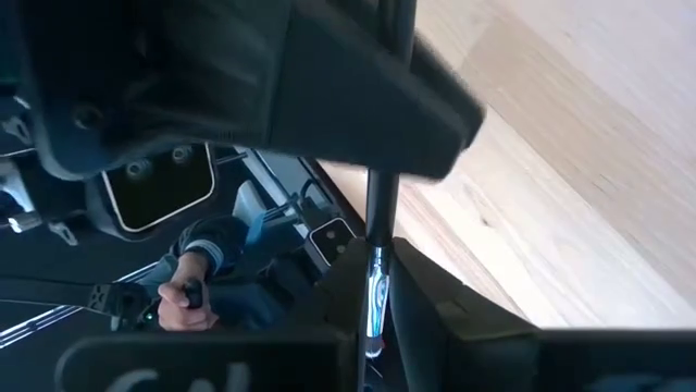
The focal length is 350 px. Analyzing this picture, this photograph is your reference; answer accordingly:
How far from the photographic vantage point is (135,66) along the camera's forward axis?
66 mm

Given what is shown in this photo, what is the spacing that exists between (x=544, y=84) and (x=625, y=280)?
0.385ft

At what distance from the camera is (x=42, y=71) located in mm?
57

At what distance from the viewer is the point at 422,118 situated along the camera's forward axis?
57 millimetres

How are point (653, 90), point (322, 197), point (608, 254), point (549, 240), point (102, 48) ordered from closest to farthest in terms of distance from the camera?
point (102, 48), point (653, 90), point (608, 254), point (549, 240), point (322, 197)

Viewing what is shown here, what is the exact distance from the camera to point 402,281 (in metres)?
0.089

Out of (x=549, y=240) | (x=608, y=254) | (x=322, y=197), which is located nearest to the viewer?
(x=608, y=254)

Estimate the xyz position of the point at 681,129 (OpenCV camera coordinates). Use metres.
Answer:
(0.145, -0.029, 0.151)

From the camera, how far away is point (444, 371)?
6.6cm

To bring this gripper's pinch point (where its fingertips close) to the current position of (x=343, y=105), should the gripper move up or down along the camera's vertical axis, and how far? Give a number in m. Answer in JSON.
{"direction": "up", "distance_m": 0.033}

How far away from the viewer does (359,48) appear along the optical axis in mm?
53

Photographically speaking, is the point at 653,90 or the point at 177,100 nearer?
the point at 177,100

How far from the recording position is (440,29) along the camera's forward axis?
0.687 feet

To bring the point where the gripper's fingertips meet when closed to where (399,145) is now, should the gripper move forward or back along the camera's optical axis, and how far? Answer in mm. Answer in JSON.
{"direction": "back", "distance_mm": 50}

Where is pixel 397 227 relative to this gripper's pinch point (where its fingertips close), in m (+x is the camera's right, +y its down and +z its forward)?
(0.036, 0.008, 0.206)

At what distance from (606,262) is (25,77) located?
0.819ft

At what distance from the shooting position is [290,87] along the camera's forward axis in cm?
5.8

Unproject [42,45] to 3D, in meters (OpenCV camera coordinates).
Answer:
(-0.048, -0.024, 0.056)

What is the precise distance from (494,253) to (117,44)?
0.814ft

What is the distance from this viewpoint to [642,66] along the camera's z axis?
15.2 centimetres

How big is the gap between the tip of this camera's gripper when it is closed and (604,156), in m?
0.142

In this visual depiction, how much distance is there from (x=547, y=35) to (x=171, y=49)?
17.8 centimetres

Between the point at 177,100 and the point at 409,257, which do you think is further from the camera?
the point at 409,257

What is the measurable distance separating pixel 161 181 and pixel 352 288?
0.108 meters

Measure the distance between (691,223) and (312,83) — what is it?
0.199 metres

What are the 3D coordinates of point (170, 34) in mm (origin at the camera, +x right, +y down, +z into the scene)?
(-31, -29, 62)

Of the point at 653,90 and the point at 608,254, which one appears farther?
the point at 608,254
